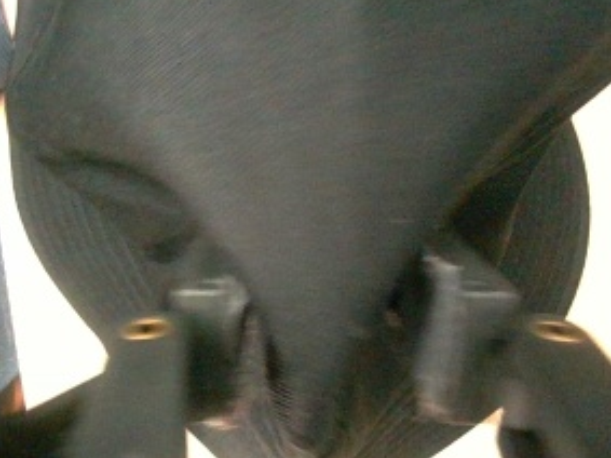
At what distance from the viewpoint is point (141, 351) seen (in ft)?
0.226

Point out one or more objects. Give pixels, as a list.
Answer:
- hat (305, 137)

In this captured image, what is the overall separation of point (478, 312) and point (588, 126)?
36.8cm

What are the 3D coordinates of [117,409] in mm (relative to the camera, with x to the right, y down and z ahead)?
(-24, 23, 58)

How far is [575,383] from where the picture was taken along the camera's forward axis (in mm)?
66

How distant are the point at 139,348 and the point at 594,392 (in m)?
0.064

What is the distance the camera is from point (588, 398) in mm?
63

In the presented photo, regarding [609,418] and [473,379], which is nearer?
[609,418]

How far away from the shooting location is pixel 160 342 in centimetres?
7.1

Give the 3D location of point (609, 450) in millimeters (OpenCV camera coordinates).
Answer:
(35, 25, 56)

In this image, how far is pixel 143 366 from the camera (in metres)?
0.066

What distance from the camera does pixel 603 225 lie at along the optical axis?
36.2cm

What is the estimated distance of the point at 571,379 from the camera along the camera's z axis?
6.7 centimetres

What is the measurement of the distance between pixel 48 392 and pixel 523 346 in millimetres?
364

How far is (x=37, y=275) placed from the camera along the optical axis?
1.177 feet

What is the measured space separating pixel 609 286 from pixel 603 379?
1.109ft

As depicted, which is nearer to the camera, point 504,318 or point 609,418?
point 609,418
